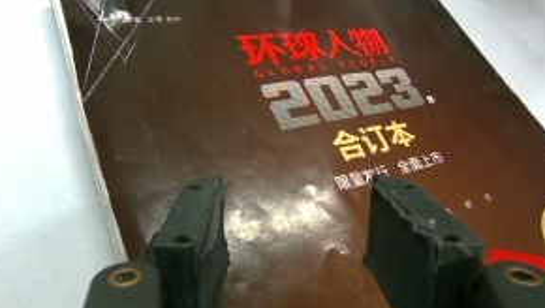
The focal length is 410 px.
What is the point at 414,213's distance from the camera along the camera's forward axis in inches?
3.21

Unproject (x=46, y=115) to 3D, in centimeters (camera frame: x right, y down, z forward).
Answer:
(-7.4, -1.2, 13.2)

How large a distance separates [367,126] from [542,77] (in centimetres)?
14.8

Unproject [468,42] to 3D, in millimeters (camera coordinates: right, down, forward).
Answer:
(111, -63, 237)

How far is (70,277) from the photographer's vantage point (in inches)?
4.27

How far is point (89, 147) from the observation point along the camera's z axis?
0.121 m

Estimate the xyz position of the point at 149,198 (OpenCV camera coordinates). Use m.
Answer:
(-0.038, 0.014, 0.123)

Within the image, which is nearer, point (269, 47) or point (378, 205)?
point (378, 205)

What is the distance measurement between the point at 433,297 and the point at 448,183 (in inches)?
4.27

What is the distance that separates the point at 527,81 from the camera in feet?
0.791

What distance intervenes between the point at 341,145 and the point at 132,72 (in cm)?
8.2

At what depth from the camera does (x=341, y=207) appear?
14.6 centimetres

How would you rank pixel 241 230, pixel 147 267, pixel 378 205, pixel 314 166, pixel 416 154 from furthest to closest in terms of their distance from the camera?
pixel 416 154 > pixel 314 166 > pixel 241 230 > pixel 378 205 > pixel 147 267

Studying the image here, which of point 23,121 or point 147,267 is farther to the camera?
point 23,121

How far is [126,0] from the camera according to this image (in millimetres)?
162

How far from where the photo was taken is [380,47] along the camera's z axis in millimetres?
205

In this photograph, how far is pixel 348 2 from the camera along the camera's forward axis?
0.710 feet

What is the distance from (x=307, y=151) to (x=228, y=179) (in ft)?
0.113

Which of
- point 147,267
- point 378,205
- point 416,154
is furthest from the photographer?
point 416,154

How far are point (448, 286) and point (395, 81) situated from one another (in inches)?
5.46

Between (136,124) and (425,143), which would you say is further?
(425,143)

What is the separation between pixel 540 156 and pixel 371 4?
114 mm

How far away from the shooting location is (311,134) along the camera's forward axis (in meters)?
0.160
